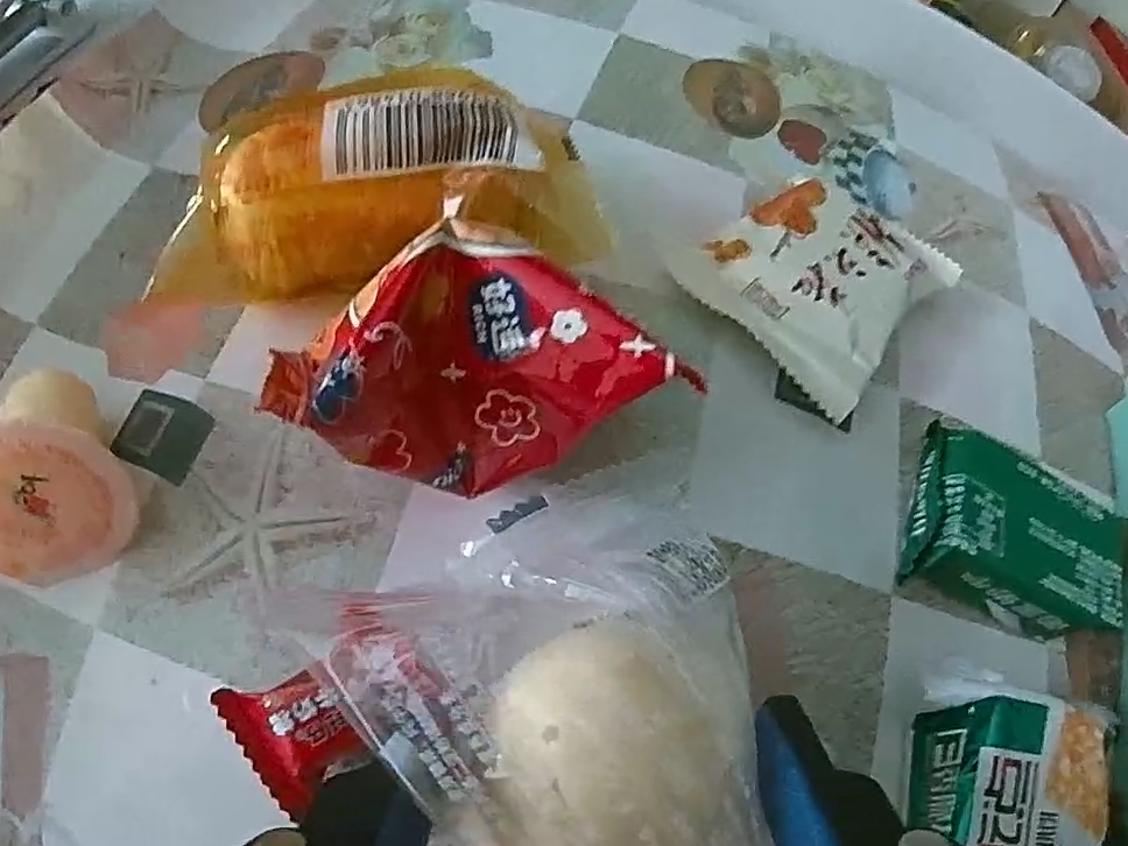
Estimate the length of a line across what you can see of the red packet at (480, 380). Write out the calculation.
True size ≈ 4.6 cm
Edge pixels: (408, 477), (564, 271)
Size in pixels = √((564 - 408)² + (477 - 271)²) = 258 px
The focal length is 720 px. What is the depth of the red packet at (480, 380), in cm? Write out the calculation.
Depth = focal length × true size / size in pixels = 720 × 4.6 / 258 = 12.8 cm
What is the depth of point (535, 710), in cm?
10.5
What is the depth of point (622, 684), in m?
0.106
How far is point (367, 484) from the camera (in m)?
0.152
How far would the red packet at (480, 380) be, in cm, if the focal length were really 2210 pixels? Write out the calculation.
Depth = focal length × true size / size in pixels = 2210 × 4.6 / 258 = 39.4 cm
